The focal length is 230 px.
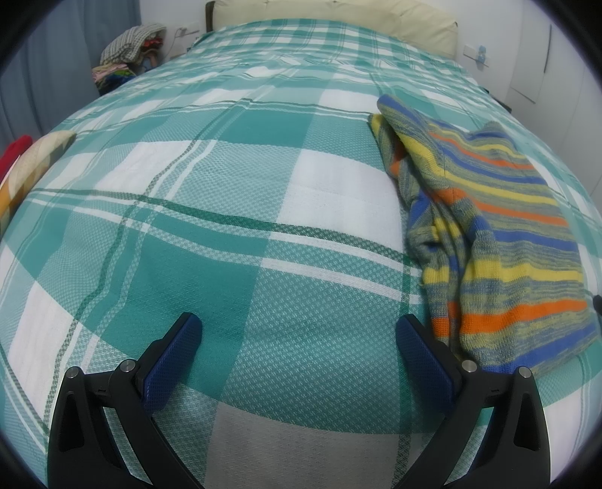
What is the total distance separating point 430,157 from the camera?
136 mm

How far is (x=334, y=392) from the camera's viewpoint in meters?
0.078

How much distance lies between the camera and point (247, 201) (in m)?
0.136

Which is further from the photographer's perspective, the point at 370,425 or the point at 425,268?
the point at 425,268

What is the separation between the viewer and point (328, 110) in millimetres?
222

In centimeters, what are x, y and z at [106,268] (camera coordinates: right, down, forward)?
(-11.5, 1.1, 10.4)

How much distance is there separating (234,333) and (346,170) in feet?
0.422

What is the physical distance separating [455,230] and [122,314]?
182mm

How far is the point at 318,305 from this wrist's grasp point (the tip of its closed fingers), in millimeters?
34

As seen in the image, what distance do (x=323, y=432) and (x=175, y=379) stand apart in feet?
0.198

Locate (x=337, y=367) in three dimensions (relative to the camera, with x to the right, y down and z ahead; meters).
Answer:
(0.016, 0.047, 0.084)

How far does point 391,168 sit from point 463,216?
69 millimetres

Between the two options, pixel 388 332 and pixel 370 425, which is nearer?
pixel 370 425

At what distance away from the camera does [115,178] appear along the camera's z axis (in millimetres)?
158

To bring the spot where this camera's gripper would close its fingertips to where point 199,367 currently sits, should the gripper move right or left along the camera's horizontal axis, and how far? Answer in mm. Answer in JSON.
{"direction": "left", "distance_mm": 41}

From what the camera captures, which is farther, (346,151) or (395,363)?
(346,151)

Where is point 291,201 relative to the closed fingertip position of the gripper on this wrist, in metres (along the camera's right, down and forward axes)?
(-0.003, -0.064, 0.006)

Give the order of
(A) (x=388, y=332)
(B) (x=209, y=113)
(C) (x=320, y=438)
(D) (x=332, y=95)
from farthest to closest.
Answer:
(D) (x=332, y=95) → (B) (x=209, y=113) → (A) (x=388, y=332) → (C) (x=320, y=438)

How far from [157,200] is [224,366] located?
11.9 centimetres

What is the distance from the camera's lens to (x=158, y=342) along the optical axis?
7.3 centimetres

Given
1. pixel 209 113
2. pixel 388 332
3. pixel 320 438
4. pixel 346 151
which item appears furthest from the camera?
pixel 209 113

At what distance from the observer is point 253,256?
0.370 feet

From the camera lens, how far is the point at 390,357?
0.280ft

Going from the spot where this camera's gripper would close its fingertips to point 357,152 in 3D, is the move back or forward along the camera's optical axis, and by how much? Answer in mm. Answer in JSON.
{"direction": "forward", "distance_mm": 42}

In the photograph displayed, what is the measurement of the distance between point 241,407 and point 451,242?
0.129 meters

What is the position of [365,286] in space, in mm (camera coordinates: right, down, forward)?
(32, 17, 105)

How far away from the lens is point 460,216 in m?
0.104
